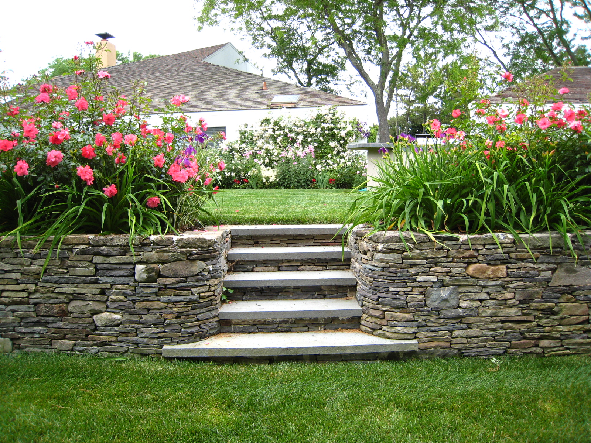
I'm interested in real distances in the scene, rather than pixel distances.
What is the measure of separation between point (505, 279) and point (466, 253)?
0.36 m

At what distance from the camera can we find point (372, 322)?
10.4 feet

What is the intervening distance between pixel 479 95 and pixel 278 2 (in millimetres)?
17895

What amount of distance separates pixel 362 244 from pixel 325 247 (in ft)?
2.31

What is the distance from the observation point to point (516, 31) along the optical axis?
22.4 m

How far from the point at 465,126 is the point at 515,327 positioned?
1.92 meters

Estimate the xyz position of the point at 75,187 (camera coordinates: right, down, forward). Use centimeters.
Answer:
(-170, -26, 312)

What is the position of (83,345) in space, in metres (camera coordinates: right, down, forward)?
(-1.60, 0.94, 3.05)

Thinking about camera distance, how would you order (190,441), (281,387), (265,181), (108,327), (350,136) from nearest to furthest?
(190,441) < (281,387) < (108,327) < (265,181) < (350,136)

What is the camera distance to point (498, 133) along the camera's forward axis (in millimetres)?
3686

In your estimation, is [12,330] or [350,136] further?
[350,136]

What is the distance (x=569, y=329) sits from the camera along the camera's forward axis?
3.07m

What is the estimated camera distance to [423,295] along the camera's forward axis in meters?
3.03

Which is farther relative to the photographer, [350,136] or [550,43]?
[550,43]

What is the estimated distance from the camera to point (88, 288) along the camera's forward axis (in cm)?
301

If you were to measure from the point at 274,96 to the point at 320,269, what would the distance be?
13.4 m

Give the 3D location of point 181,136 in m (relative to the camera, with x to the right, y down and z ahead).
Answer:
(-1.04, -0.79, 3.71)

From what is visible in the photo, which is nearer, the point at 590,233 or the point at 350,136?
the point at 590,233

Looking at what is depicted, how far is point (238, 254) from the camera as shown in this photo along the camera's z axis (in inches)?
147

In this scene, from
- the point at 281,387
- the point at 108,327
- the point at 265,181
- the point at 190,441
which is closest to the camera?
the point at 190,441

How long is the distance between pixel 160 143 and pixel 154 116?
45.5 ft

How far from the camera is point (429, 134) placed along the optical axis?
3881mm

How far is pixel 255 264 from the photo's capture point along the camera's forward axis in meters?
3.78
